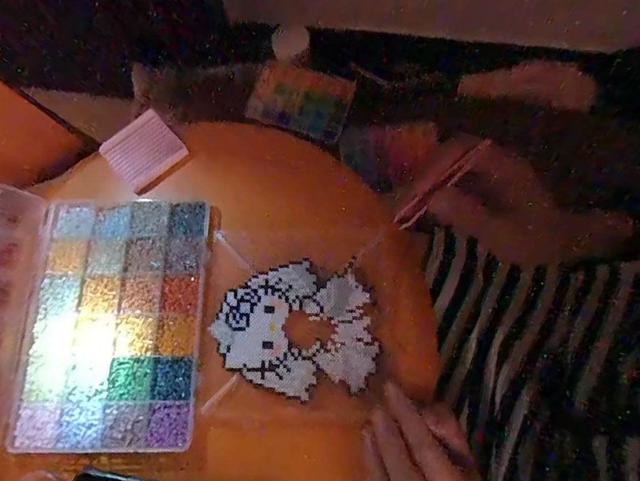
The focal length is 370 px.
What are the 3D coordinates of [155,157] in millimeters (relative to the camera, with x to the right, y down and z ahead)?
(-145, -73, 328)

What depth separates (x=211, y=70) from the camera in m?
0.300

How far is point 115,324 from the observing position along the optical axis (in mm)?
286

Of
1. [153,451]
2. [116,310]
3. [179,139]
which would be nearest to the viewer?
[153,451]

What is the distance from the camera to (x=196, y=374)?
277mm

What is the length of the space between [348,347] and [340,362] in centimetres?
1.2

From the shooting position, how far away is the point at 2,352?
0.271 metres

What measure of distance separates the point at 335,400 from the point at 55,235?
0.259m

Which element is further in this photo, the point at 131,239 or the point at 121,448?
the point at 131,239

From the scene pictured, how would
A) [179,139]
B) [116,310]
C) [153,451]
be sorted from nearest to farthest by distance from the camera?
[153,451]
[116,310]
[179,139]

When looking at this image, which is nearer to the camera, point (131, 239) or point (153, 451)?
point (153, 451)

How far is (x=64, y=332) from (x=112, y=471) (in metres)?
0.107

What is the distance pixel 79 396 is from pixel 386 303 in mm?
236

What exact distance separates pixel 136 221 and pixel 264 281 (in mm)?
119

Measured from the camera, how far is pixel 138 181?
32.7 cm

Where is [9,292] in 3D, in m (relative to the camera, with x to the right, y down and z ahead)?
(-0.232, 0.039, 0.278)

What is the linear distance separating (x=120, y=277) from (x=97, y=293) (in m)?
0.021

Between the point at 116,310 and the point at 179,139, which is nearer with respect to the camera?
the point at 116,310

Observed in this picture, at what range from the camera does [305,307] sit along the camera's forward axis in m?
0.287

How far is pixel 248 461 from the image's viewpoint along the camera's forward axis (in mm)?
258

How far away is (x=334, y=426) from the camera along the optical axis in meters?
0.262

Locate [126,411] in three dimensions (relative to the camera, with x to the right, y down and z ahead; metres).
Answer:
(-0.140, 0.123, 0.269)

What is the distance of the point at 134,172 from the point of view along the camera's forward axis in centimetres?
32.6
